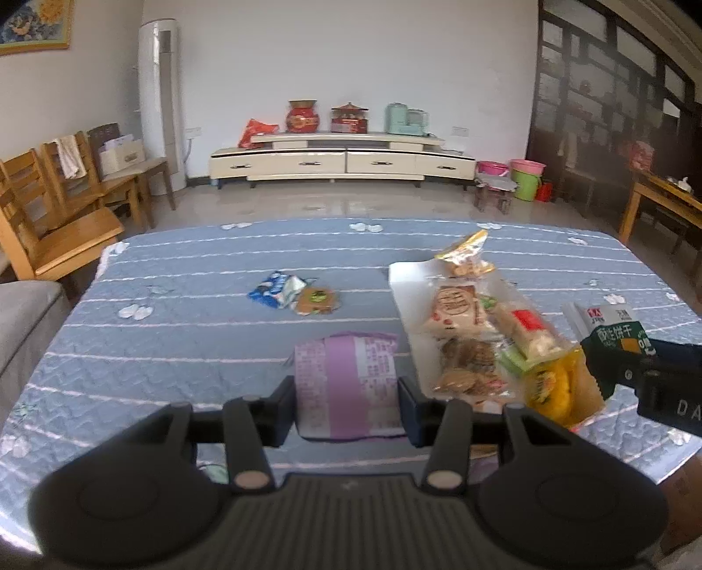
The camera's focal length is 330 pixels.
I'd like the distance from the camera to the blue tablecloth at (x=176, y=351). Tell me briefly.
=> Roughly 34.4 cm.
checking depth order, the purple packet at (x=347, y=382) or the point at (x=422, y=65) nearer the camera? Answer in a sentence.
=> It's the purple packet at (x=347, y=382).
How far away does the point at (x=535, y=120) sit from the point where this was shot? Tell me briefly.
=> Estimated at 238.5 cm.
